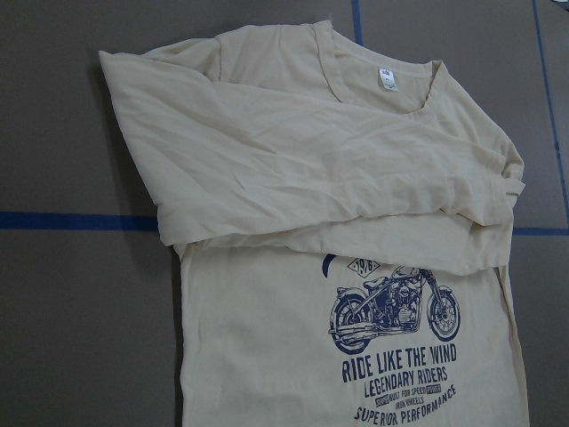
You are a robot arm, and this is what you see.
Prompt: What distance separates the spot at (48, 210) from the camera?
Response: approximately 246 millimetres

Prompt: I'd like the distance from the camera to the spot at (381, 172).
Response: approximately 403 millimetres

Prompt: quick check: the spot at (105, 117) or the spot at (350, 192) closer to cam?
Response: the spot at (105, 117)

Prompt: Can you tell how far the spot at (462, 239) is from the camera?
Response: approximately 443 millimetres

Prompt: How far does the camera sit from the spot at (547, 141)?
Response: approximately 610 millimetres

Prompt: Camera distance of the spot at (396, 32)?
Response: approximately 457 millimetres

